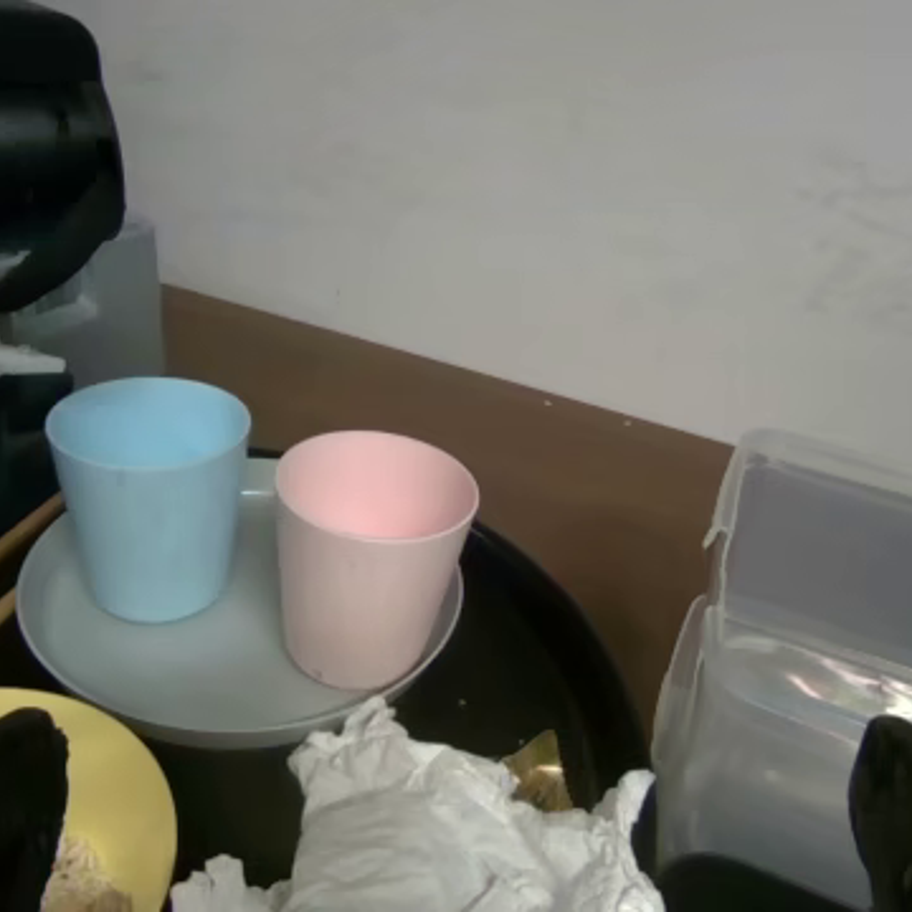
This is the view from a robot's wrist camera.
So how far away from us is the blue cup near 148,431 in this picture (centimeters)?
Answer: Depth: 35.3 cm.
Please check if the blue cup near 148,431's width goes beyond 10 cm. Answer yes or no.
Answer: No
What does the blue cup near 148,431 measure lengthwise (centimeters)?
Answer: It's 10.3 cm long.
